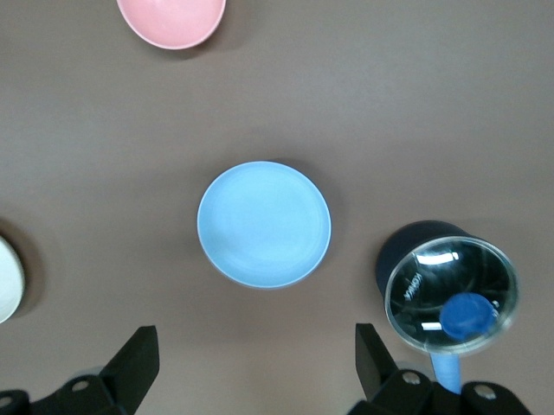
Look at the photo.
- the spot at (x=411, y=399) camera depth (mm): 94
- the blue plate seen at (x=265, y=222) or the spot at (x=503, y=279) in front: spot at (x=503, y=279)
- the spot at (x=273, y=14) observed depth (mm): 443
